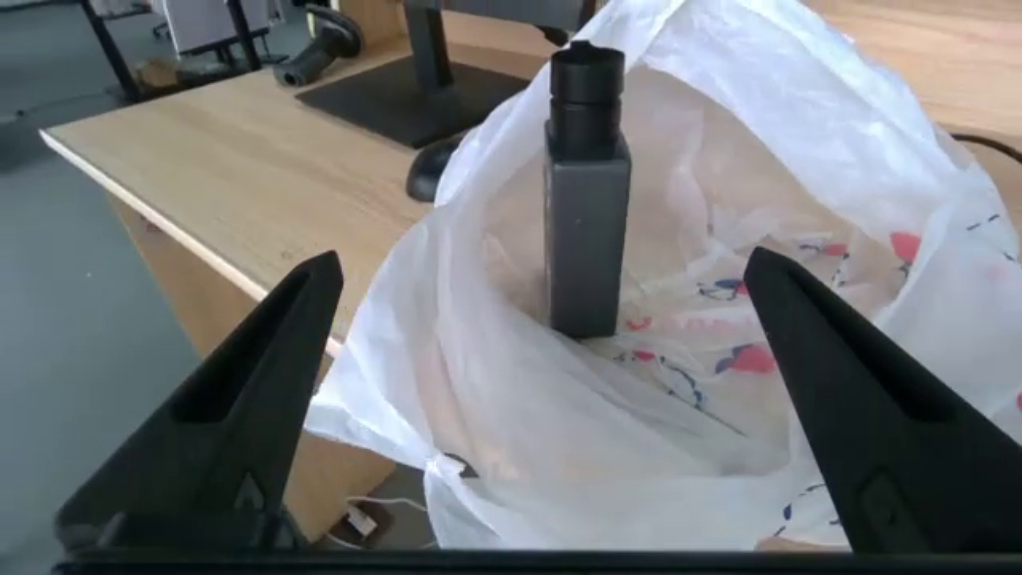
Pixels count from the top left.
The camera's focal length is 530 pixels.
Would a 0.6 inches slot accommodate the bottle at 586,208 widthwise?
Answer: Nope.
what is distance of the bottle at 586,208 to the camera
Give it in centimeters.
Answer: Approximately 23.0 centimeters.
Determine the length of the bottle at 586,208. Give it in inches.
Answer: Approximately 5.6 inches.
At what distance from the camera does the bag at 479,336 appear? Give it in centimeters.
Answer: Approximately 22.6 centimeters.
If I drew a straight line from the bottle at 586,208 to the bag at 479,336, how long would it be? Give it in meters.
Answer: Approximately 0.073 meters.
